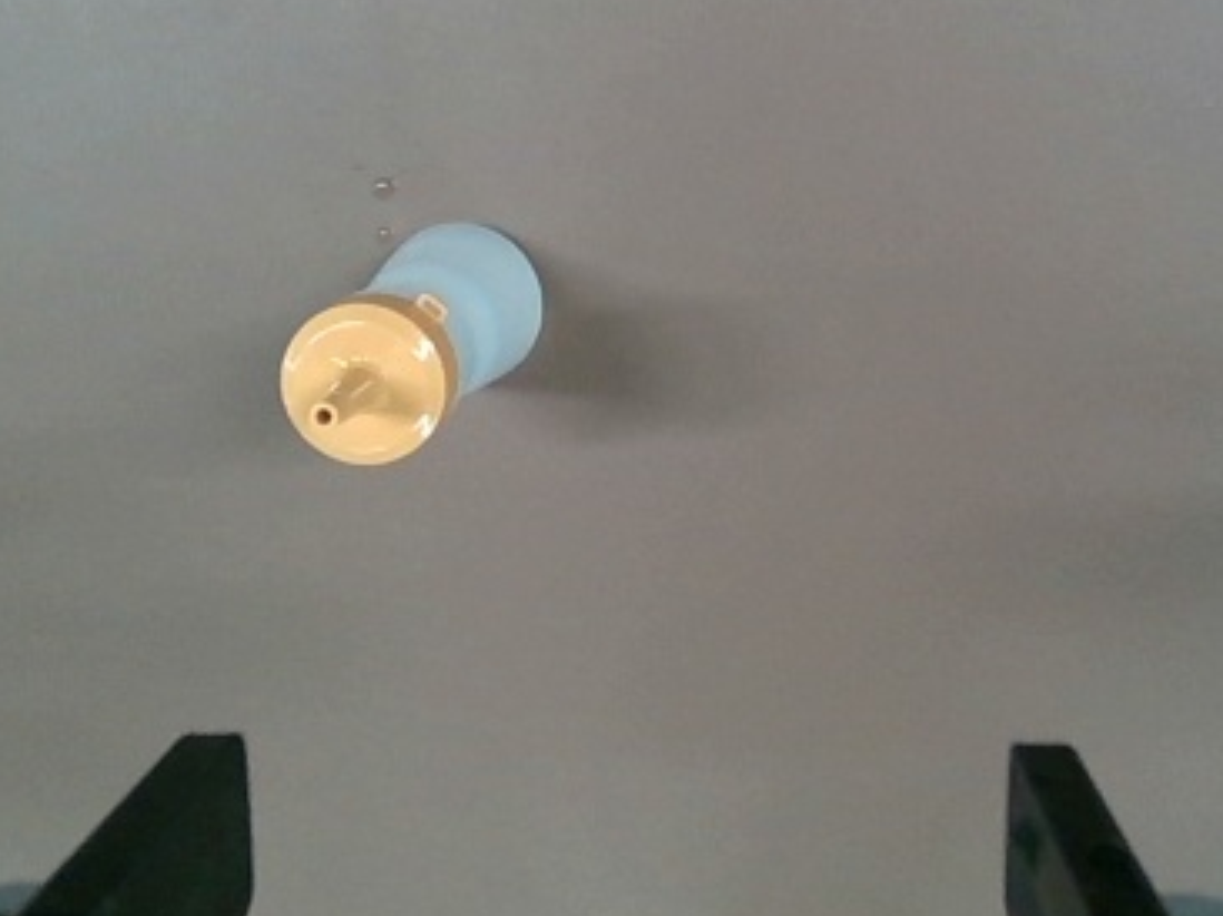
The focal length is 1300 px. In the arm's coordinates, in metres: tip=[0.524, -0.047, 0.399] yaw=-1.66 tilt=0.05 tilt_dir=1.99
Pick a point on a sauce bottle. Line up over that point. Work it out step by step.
Sauce bottle: at (409, 356)
Where the gripper would land: (726, 309)
Offset right in the image ≈ -0.096 m
Offset up in the image ≈ 0.008 m, after correcting for the viewing angle (in raw pixels, the point is below the landing spot)
Image right, in the arm's axes = (cos(yaw), sin(yaw)) = (cos(-1.66), sin(-1.66)) = (-0.089, -0.996)
Image up, in the arm's axes = (-sin(yaw), cos(yaw)) = (0.996, -0.089)
Move = offset right × image right + offset up × image up = -0.096 × (-0.089, -0.996) + 0.008 × (0.996, -0.089) = (0.017, 0.095) m
Target = tip + move = (0.524, -0.047) + (0.017, 0.095) = (0.541, 0.048) m
Distance to move = √(0.017² + 0.095²) = 0.097 m
Lined up before moving (within 0.02 m)? 0.097 ≥ 0.02, so no
